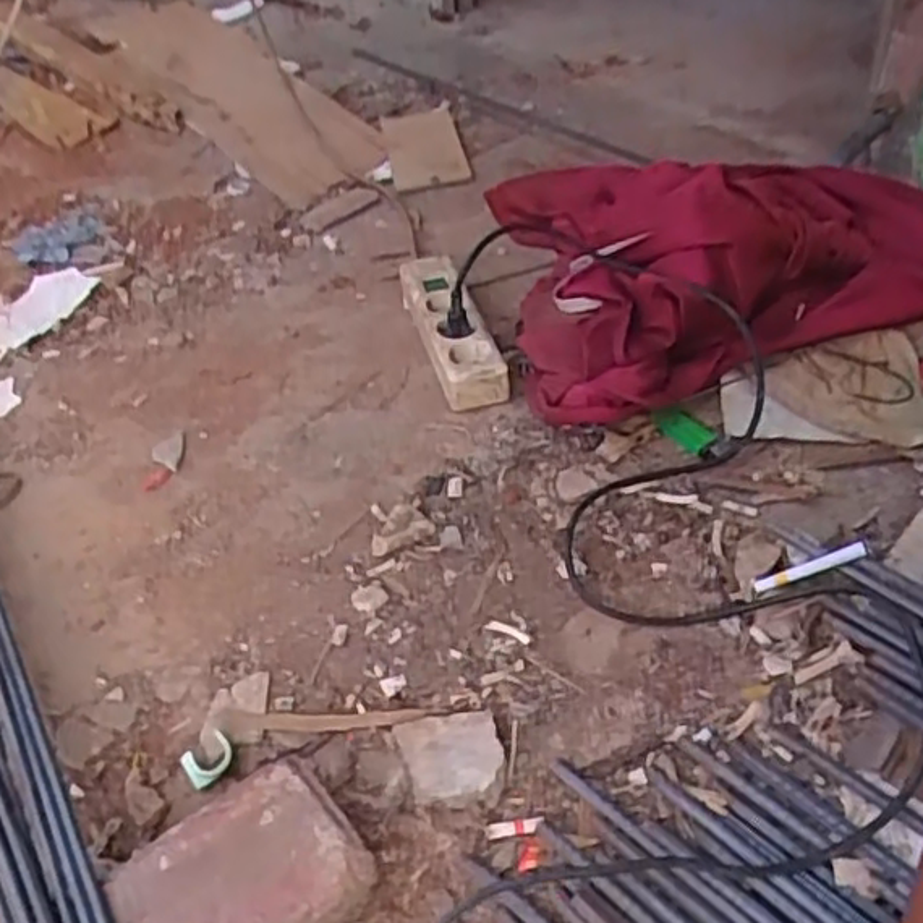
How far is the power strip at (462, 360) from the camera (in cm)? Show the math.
Edge pixels: (420, 258), (487, 407)
True size ≈ 15.8 cm
Size in the image = √((487 - 420)² + (407 - 258)²) = 163 px
Focal length ≈ 940 px
Distance = focal length × true size / size in the image = 940 × 15.8 / 163 = 91.1 cm
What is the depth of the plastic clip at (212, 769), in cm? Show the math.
Edge pixels: (187, 777), (231, 743)
True size ≈ 3.8 cm
Size in the image = √((231 - 187)² + (777 - 743)²) = 56 px
Distance = focal length × true size / size in the image = 940 × 3.8 / 56 = 63.8 cm
